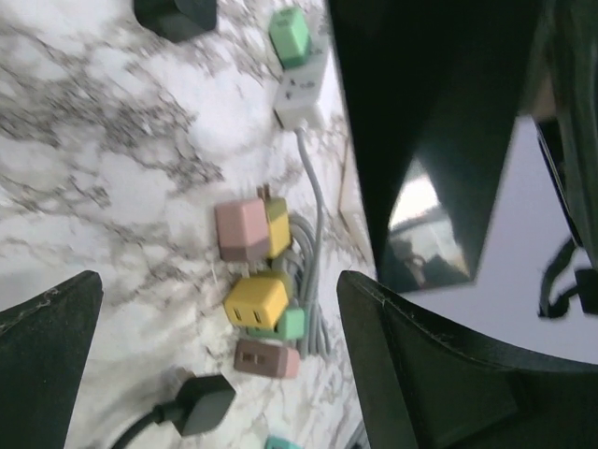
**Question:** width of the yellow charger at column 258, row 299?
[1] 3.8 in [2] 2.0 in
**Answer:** 2

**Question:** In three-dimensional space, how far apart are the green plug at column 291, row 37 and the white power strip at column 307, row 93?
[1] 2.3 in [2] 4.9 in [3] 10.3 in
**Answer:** 1

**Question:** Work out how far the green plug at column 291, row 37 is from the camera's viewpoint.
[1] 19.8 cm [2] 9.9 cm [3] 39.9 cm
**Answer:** 3

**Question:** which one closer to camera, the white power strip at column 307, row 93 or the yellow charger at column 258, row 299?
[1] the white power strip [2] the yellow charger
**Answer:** 2

